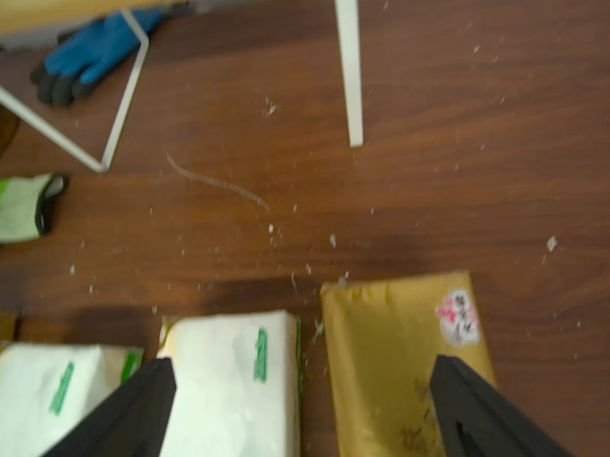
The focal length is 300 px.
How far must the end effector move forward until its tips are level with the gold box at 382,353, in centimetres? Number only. 4.4
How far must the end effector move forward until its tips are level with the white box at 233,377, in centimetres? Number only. 5.5
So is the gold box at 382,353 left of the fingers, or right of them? right
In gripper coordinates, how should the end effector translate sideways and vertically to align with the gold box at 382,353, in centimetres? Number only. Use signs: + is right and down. [4.2, 4.3]
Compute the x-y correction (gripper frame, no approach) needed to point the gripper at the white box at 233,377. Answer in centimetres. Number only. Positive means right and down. [-3.8, 7.8]
